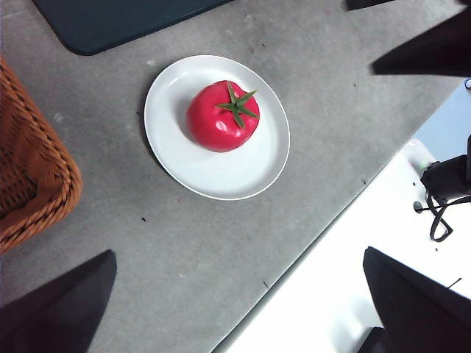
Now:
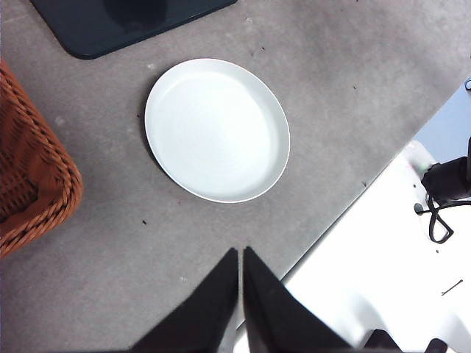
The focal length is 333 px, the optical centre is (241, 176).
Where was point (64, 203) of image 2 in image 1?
[63, 199]
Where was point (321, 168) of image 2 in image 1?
[321, 166]
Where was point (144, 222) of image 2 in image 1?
[144, 219]
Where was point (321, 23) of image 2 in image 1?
[321, 21]
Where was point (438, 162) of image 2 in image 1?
[437, 161]
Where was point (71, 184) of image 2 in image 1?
[70, 181]
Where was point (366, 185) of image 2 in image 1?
[365, 183]
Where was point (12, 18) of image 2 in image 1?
[11, 13]
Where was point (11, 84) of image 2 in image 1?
[10, 80]
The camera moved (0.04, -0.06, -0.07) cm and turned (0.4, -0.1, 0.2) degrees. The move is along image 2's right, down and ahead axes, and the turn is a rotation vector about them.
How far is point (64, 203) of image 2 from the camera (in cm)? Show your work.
Same point in image 1: (63, 199)
Lens distortion: small
Corrected for the turn = (63, 199) rotated by (-0.4, 0.1, -0.2) degrees = (64, 202)
Disparity in y = 202 − 203 = -1 px, too small to triangulate
Depth by eye ≈ 27.6 cm
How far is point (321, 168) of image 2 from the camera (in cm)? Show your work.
Same point in image 1: (321, 166)
Lens distortion: small
Corrected for the turn = (321, 166) rotated by (-0.4, 0.1, -0.2) degrees = (322, 168)
Disparity in x = 322 − 321 = 1 px, too small to triangulate
Depth by eye ≈ 47.7 cm
